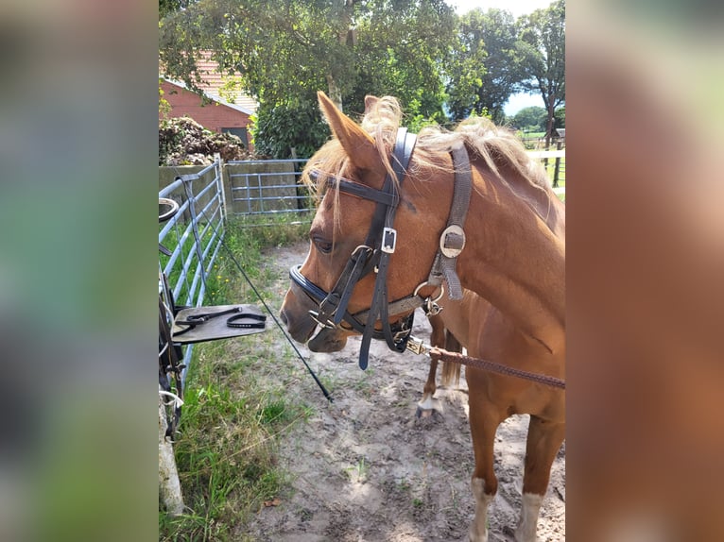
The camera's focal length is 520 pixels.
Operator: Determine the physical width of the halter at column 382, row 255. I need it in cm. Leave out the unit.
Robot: 31.1
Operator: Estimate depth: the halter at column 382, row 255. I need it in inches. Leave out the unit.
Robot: 38.3
